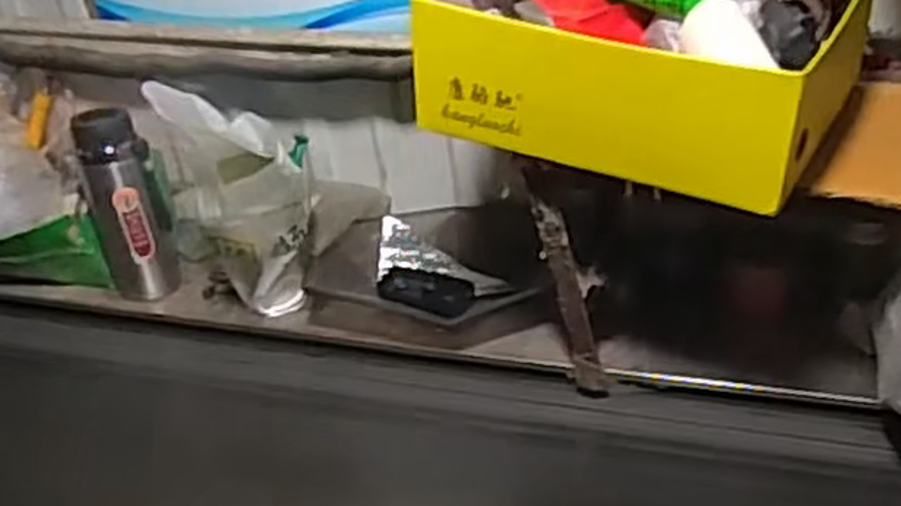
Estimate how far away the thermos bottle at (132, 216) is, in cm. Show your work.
Opposite edges: (95, 107), (156, 301)
Actual span across the line of sight ≈ 24.5 cm
Span in the image = sqrt((156 - 95)^2 + (301 - 107)^2) = 203 px
Focal length ≈ 970 px
Distance from the camera = focal length * actual span / span in the image = 970 * 24.5 / 203 = 117.1 cm
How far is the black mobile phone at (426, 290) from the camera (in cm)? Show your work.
Opposite edges: (381, 277), (472, 305)
Actual span across the line of sight ≈ 11.2 cm
Span in the image = sqrt((472 - 381)^2 + (305 - 277)^2) = 95 px
Distance from the camera = focal length * actual span / span in the image = 970 * 11.2 / 95 = 114.4 cm
